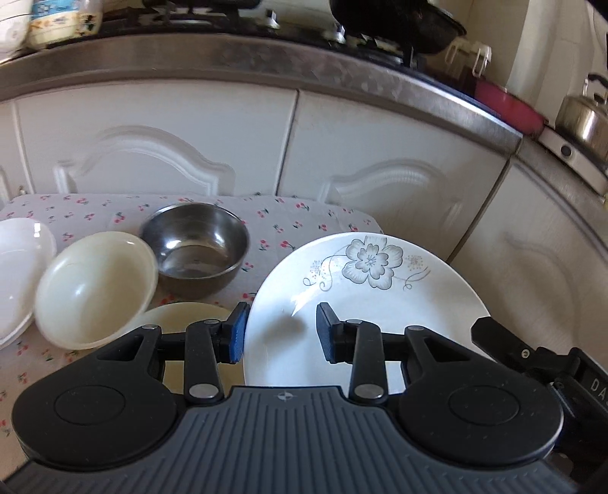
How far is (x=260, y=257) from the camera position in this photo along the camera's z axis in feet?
0.876

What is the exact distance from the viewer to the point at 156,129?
310 millimetres

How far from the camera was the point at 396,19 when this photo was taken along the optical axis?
33.5 cm

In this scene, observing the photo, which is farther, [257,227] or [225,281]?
[257,227]

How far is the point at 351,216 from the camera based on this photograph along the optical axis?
355 millimetres

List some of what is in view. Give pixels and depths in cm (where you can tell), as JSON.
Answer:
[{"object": "steel bowl", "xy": [195, 247], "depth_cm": 25.7}, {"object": "white dish", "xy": [19, 274]}, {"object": "cherry-print table", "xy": [113, 212], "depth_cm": 26.5}, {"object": "cream dish", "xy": [189, 319]}, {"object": "red basin", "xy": [509, 102], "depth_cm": 36.6}, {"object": "tilted cream bowl", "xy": [95, 288], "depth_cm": 19.1}]

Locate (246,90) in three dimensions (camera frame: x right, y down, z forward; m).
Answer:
(-0.052, -0.176, 0.297)

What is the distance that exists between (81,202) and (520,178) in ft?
2.051

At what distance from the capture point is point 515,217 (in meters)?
0.345

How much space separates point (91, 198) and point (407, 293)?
13.58 inches

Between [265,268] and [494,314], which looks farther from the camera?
[494,314]

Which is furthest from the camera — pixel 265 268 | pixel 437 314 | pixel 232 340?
pixel 265 268

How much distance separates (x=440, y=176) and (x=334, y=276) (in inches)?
13.09

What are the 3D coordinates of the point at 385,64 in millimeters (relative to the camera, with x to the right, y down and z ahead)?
(111, -205, 269)

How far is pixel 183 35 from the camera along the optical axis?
0.722ft

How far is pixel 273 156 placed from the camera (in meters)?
0.362

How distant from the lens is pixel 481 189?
408 millimetres

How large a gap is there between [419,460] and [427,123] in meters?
0.405
